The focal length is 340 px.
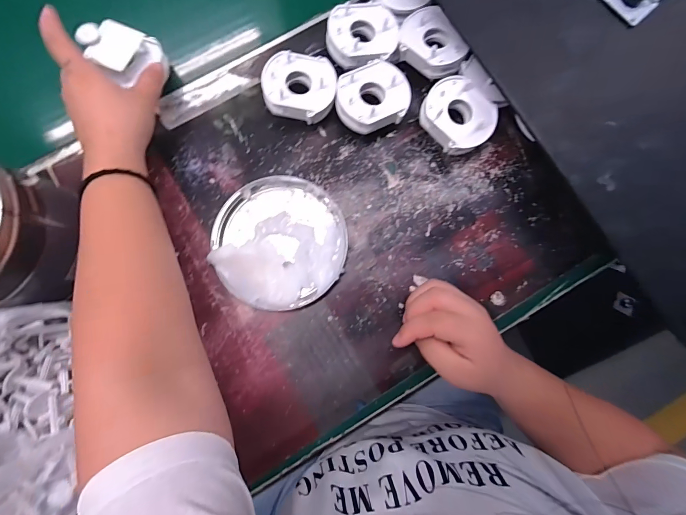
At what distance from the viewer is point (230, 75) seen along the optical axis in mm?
369

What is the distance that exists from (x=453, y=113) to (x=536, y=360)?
0.652 meters

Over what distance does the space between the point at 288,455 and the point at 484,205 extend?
308mm

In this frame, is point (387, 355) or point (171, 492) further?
point (387, 355)

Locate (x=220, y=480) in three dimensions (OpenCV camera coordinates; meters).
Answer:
(-0.074, 0.134, 0.206)

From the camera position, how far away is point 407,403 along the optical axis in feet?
1.616

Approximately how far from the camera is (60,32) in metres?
0.292

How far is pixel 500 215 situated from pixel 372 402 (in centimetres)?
22.6

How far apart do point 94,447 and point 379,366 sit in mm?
221

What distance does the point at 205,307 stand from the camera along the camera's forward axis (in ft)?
1.092

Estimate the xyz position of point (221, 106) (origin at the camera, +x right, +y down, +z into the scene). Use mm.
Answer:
(-129, -161, 365)

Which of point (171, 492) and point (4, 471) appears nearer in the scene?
point (171, 492)

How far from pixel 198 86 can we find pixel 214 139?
6.6 cm

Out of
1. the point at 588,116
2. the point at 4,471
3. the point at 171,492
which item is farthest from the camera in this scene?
the point at 588,116

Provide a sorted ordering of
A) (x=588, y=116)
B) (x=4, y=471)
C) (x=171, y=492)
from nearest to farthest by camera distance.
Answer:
(x=171, y=492) < (x=4, y=471) < (x=588, y=116)

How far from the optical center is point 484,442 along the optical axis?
301 mm

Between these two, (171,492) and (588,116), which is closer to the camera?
(171,492)

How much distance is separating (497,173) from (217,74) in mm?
317

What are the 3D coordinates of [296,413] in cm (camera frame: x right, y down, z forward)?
(-4.4, 14.7, 32.1)

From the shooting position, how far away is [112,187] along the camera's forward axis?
0.265 metres

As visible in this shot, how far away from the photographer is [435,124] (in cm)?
33.1

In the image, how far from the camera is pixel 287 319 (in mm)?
333

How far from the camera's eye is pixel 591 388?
3.913 ft
